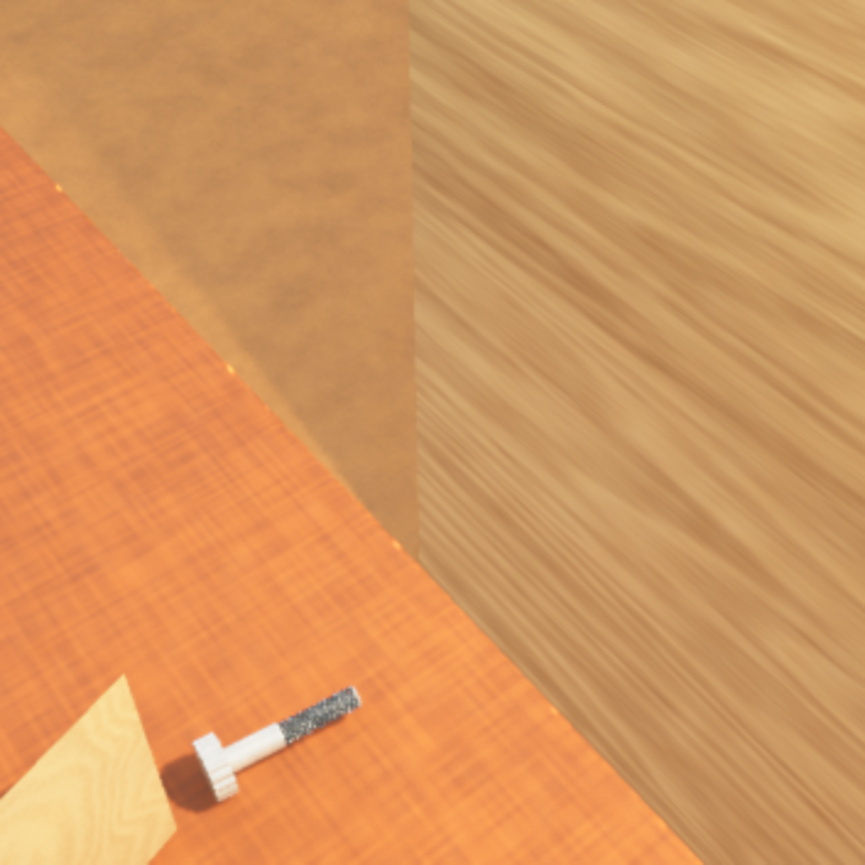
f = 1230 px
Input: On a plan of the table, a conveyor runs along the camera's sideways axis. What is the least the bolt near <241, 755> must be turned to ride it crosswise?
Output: 60 deg
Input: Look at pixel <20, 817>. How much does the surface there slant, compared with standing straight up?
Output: 0 deg
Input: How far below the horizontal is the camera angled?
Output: 47 deg
